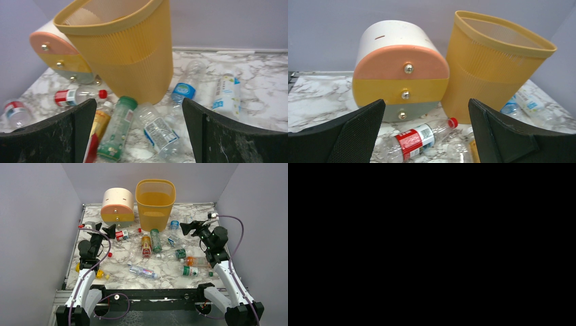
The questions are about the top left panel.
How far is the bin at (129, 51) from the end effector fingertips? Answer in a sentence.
The bin at (129, 51) is located 6.7 inches from the end effector's fingertips.
